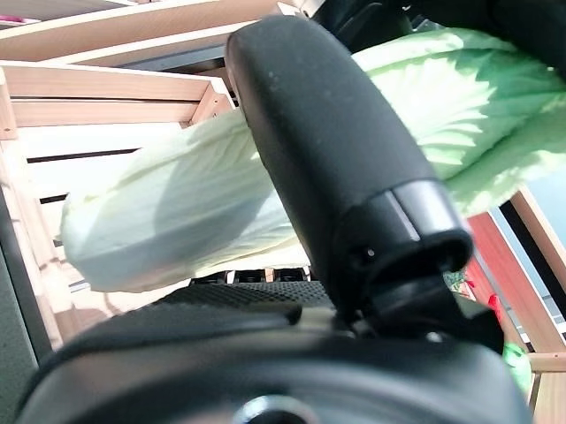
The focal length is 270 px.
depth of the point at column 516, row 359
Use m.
0.531 metres
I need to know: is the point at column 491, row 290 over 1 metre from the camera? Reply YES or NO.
NO
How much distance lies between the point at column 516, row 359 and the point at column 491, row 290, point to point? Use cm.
14.6 centimetres
